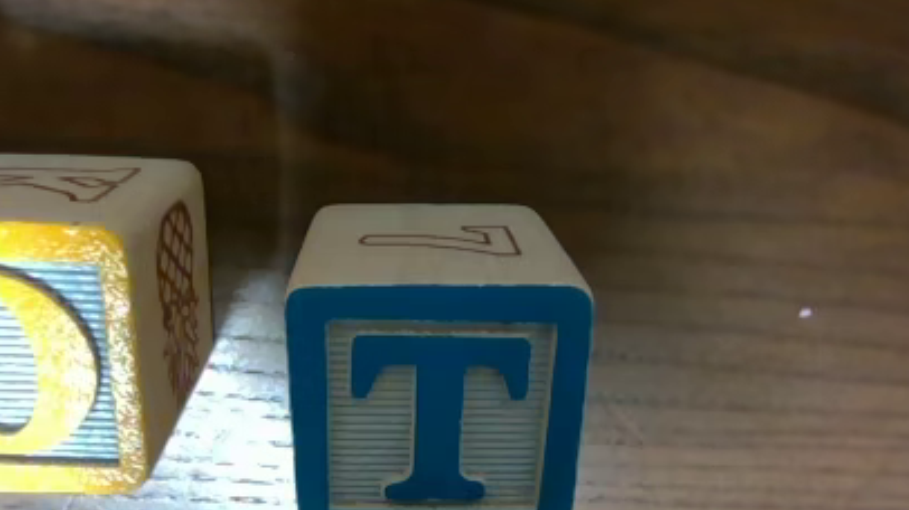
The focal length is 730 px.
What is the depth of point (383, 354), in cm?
7.1
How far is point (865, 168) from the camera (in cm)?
9.7
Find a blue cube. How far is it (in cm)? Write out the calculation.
Pixel: (439, 298)
Endpoints: (289, 372), (585, 372)
Size in the image = 585 − 289 = 296 px
Actual size ≈ 2.9 cm
Distance = focal length × actual size / size in the image = 730 × 2.9 / 296 = 7.2 cm
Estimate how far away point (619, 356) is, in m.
0.106
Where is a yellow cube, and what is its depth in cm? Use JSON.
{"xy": [7, 276], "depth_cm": 6.7}
